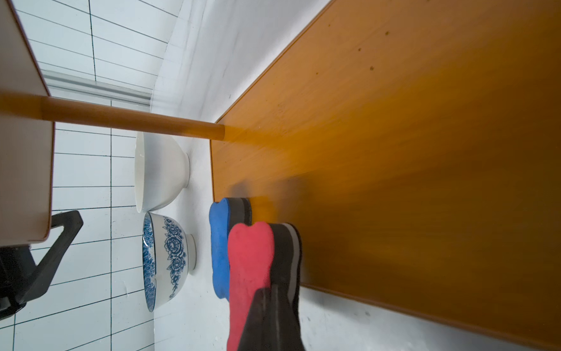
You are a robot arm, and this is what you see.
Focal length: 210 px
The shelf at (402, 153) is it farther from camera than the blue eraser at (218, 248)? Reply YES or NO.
NO

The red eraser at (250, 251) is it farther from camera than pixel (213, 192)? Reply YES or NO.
NO

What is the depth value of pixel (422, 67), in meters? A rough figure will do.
From where the picture was taken, pixel (422, 67) is about 0.09 meters away.

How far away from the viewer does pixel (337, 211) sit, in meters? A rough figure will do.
Along the camera's viewing axis, pixel (337, 211) is 0.11 meters out.

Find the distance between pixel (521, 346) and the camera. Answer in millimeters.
The distance between the lens and pixel (521, 346) is 69 millimeters.

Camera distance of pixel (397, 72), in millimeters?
From the lens, pixel (397, 72) is about 93 millimeters away.

